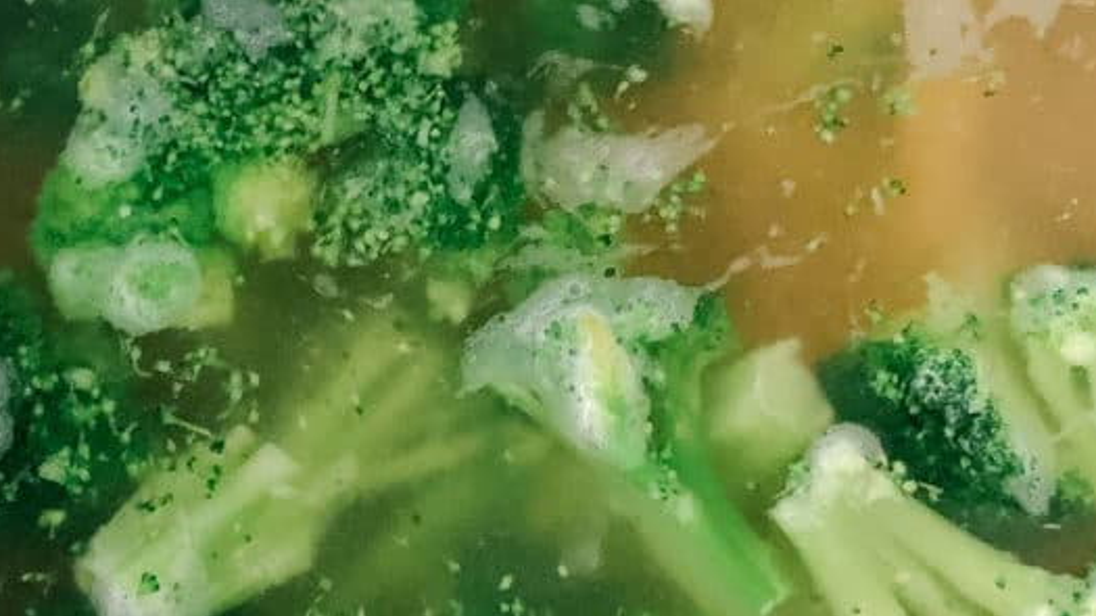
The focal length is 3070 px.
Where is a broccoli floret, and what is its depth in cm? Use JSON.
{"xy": [268, 140], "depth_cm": 43.5}
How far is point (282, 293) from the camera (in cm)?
43.6
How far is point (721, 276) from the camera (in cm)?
43.7
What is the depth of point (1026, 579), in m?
0.43
